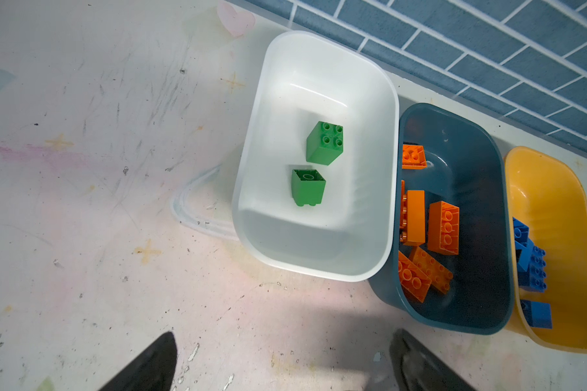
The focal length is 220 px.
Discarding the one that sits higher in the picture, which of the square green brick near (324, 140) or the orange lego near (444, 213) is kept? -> the orange lego
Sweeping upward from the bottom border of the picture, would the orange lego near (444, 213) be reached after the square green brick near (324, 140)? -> no
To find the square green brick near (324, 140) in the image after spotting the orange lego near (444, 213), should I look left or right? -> left
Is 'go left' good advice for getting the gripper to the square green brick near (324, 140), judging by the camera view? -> no
